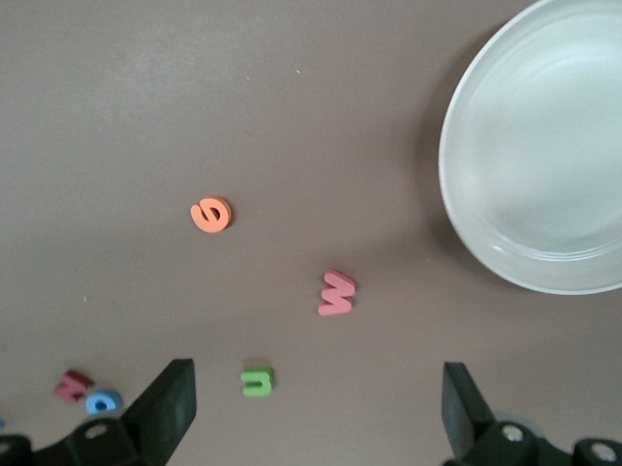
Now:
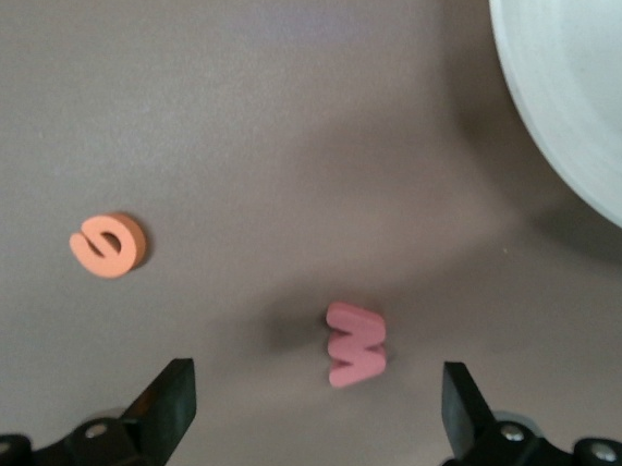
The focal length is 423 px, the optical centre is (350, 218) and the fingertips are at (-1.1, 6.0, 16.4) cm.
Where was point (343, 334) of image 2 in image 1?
[331, 287]
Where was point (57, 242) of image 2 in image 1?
[184, 208]
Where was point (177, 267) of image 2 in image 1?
[247, 231]
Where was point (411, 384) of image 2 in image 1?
[364, 320]
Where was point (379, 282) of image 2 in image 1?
[356, 262]
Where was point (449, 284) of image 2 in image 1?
[394, 270]
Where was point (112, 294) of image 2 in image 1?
[211, 243]
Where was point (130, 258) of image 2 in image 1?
[223, 223]
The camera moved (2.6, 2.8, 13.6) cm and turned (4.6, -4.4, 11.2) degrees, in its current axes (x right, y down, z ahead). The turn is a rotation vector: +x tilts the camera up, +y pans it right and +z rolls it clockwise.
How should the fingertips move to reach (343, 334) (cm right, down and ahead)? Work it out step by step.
Same point in image 1: (331, 287)
Lens distortion: small
With the camera's turn undone = (331, 287) rotated by (-4.6, 4.4, -11.2) degrees = (381, 322)
Parallax in x = 381 - 343 = 38 px
Pixels from centre = 381 - 350 = 31 px
Depth = (focal length * move right - pixels from centre * move ahead) / parallax = (423 * 2.6 - 31 * 13.6) / 38 = (1099.8 - 421.6) / 38 = 678.2 / 38 = 17.8 cm
Right of the camera = (x - centre x) * depth / focal length = (343 - 350) * 17.8 / 423 = -0.3 cm
Down from the camera = (y - centre y) * depth / focal length = (334 - 218) * 17.8 / 423 = 4.9 cm
Offset = (right, down, depth) - fingertips = (-0.3, 4.9, 17.8) - (-1.1, 6.0, 16.4) = (0.8, -1.1, 1.4) cm
Between the fingers? no
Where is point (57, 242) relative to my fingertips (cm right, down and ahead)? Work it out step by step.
Same point in image 1: (184, 208)
Lens distortion: small
With the camera's turn undone = (184, 208) rotated by (-4.6, 4.4, -11.2) degrees = (224, 270)
Parallax in x = 224 - 57 = 167 px
Pixels from centre = 224 - 350 = -126 px
Depth = (focal length * move right - pixels from centre * move ahead) / parallax = (423 * 2.6 - (-126) * 13.6) / 167 = (1099.8 - (-1713.6)) / 167 = 2813.4 / 167 = 16.8 cm
Right of the camera: about -11.8 cm
Down from the camera: about 1.0 cm
Offset = (right, down, depth) - fingertips = (-11.8, 1.0, 16.8) - (-1.1, 6.0, 16.4) = (-10.7, -5.0, 0.4) cm
Between the fingers? no
